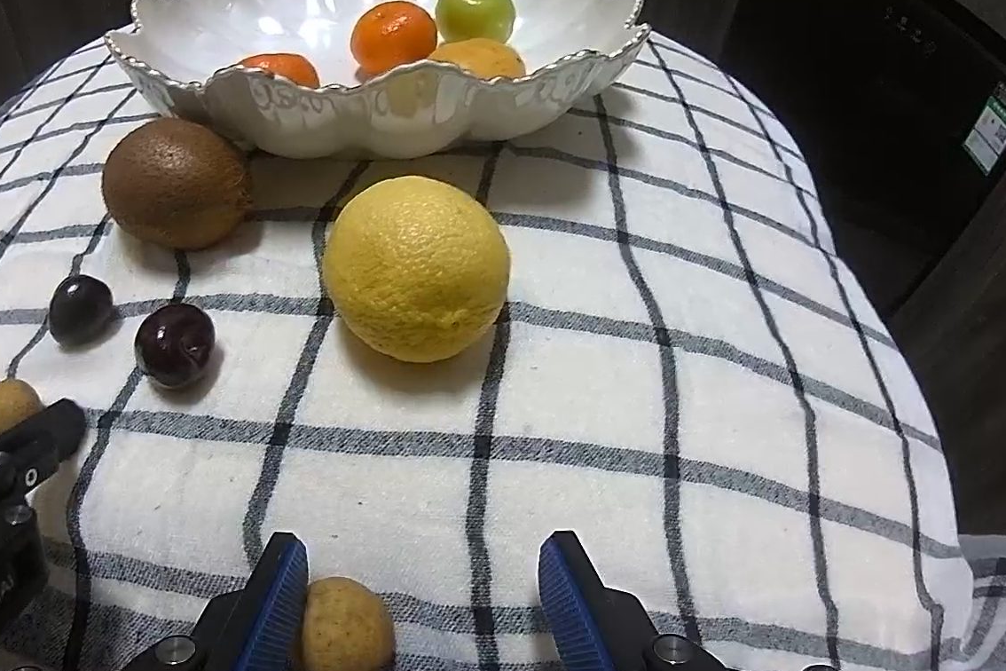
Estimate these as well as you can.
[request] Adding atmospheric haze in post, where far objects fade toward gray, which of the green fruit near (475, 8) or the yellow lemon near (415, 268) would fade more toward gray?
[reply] the green fruit
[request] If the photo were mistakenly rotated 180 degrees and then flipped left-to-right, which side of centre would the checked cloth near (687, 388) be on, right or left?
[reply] right
